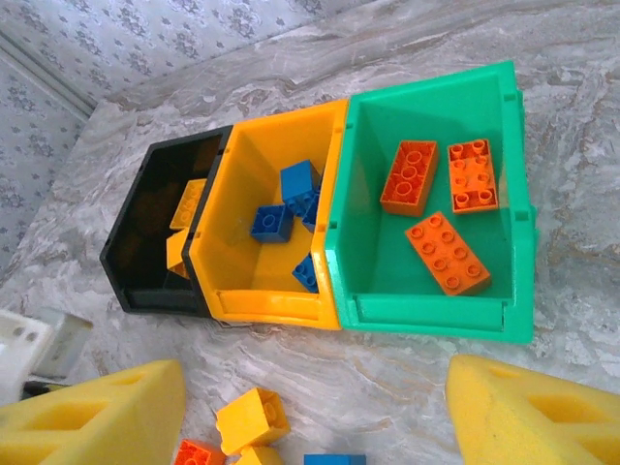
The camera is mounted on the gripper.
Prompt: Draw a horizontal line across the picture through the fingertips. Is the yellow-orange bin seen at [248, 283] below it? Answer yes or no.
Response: No.

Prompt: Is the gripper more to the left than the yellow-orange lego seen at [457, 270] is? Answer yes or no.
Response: Yes

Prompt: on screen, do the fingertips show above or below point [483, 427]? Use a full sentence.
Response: In the picture, the fingertips are above point [483, 427].

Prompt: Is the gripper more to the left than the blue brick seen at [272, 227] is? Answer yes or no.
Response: No

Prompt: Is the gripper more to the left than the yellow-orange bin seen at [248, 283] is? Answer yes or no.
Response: No

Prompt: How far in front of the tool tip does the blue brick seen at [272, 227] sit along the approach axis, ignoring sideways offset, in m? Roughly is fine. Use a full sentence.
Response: The along-axis distance from the fingertips to the blue brick seen at [272, 227] works out to 0.26 meters.

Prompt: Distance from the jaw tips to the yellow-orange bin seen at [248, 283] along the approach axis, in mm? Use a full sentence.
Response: For the fingertips to be even with the yellow-orange bin seen at [248, 283], the arm must advance 235 millimeters.

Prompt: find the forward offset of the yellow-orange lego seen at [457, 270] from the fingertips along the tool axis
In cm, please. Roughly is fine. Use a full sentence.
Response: The yellow-orange lego seen at [457, 270] lies ahead of the gripper tips, along the gripper axis, by 16 centimeters.

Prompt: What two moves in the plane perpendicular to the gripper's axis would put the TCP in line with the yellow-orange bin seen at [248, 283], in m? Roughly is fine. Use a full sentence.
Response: The in-plane displacement from the gripper axis to the yellow-orange bin seen at [248, 283] amounts to 0.06 meters to the left and 0.12 meters down.

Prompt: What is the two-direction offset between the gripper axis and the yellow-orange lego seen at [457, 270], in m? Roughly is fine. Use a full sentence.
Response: The alignment correction needed for the yellow-orange lego seen at [457, 270] in the gripper's frame is 0.10 meters to the right and 0.06 meters down.

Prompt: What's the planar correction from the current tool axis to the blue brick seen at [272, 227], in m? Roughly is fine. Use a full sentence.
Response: The in-plane displacement from the gripper axis to the blue brick seen at [272, 227] amounts to 0.04 meters to the left and 0.08 meters down.

